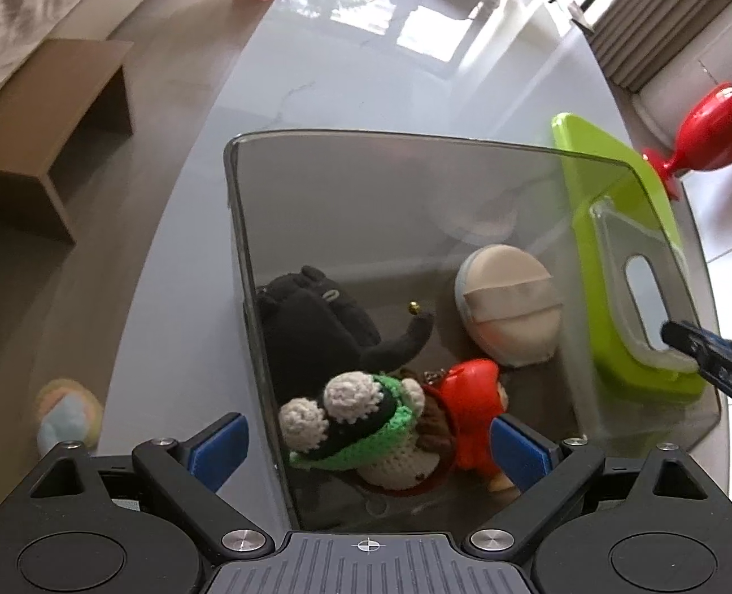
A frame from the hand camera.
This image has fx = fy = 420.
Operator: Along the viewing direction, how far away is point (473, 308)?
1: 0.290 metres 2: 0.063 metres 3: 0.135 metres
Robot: 1
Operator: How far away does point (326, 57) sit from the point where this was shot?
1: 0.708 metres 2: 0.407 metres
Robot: 2
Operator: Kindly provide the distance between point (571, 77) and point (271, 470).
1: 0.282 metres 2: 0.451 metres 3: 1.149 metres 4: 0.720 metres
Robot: 4
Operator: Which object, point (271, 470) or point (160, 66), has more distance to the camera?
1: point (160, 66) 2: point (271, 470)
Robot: 1
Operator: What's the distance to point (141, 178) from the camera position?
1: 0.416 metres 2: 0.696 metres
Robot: 2
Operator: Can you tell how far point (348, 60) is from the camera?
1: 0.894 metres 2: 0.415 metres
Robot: 2
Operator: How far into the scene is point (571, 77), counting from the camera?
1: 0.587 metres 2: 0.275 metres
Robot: 1
